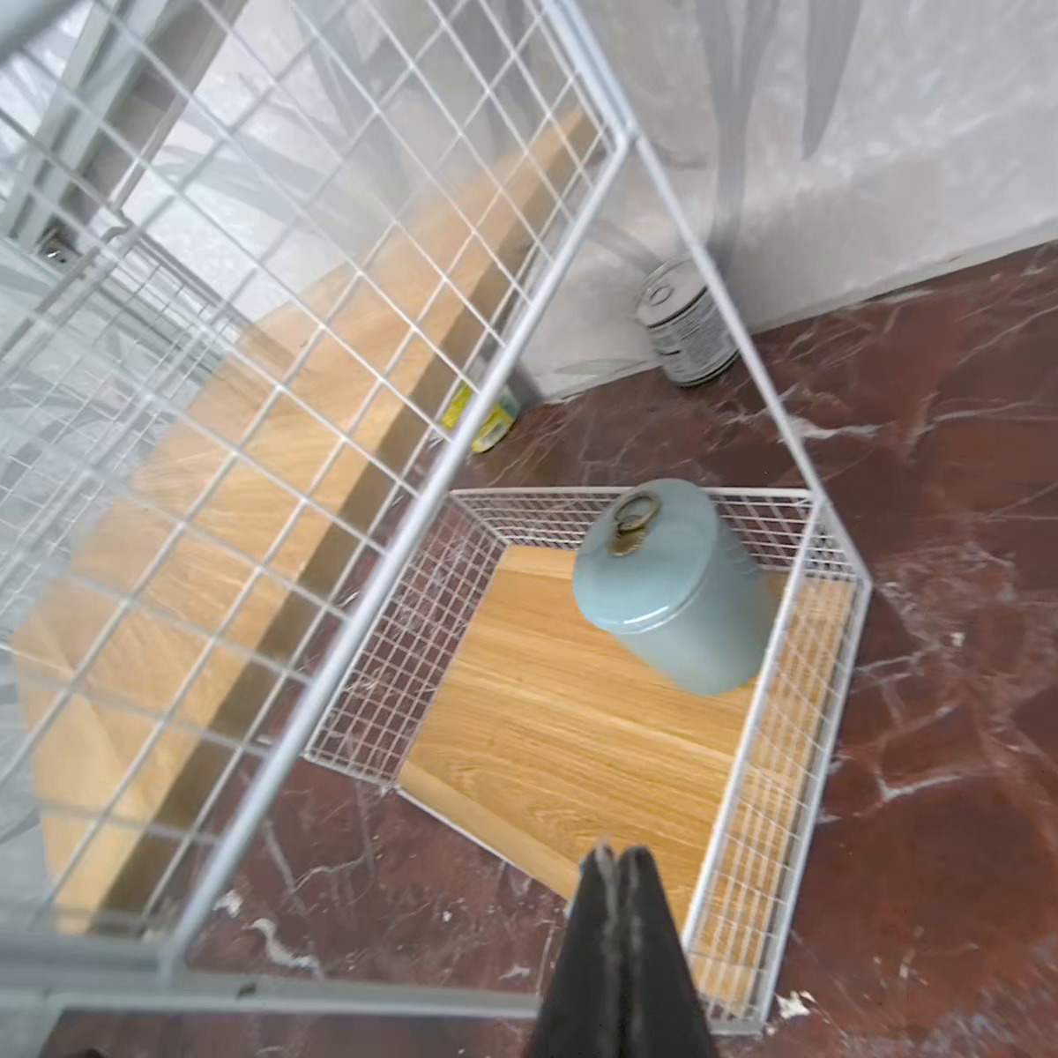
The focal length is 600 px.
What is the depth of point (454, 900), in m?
0.373
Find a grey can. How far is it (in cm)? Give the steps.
Location: (684, 320)
Opposite edges: (655, 269), (710, 378)
Span in the image = sqrt((710 - 655)^2 + (378 - 269)^2) = 122 px
True span: about 9.6 cm
Distance from the camera = focal length * true span / span in the image = 600 * 9.6 / 122 = 47.2 cm
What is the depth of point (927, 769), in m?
0.263
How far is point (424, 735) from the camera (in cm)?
44.6
